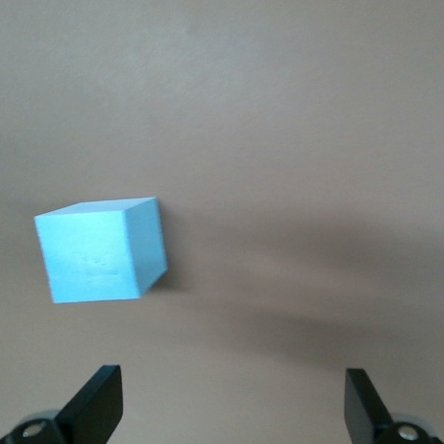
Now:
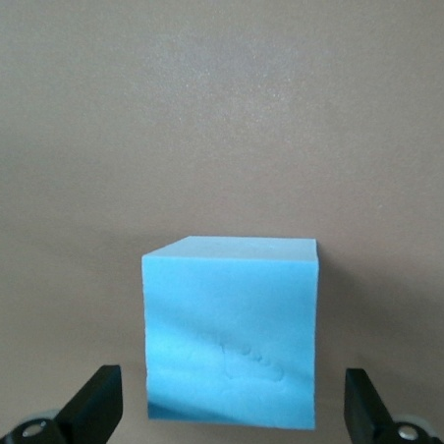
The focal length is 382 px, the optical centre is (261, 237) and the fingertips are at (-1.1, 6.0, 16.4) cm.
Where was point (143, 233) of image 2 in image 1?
[44, 200]
